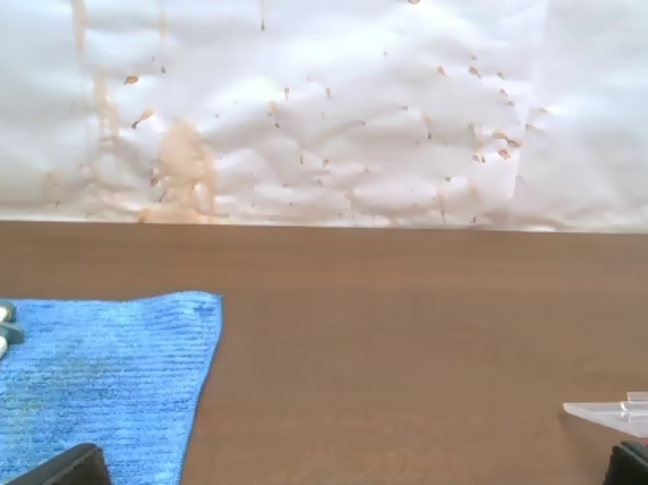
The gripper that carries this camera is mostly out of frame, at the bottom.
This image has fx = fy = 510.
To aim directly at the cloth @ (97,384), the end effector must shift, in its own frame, down.
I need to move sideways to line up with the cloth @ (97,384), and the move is 18.6 centimetres to the left.
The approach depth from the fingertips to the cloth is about 20.5 centimetres.
